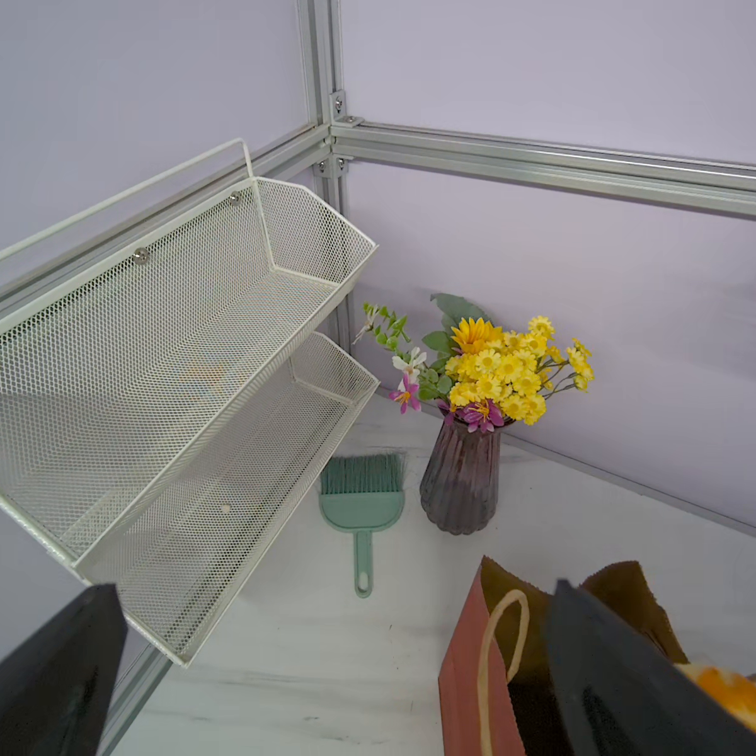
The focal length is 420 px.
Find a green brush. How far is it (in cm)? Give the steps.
Pixel: (362, 497)
Edge pixels: (360, 456), (366, 597)
Size in pixels = sqrt((366 - 360)^2 + (597 - 456)^2) = 141 px
Actual size: about 18.7 cm
Distance = focal length * actual size / size in pixels = 420 * 18.7 / 141 = 55.7 cm
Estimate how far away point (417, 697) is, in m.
0.450
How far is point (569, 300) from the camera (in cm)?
52.1
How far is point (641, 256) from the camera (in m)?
0.452
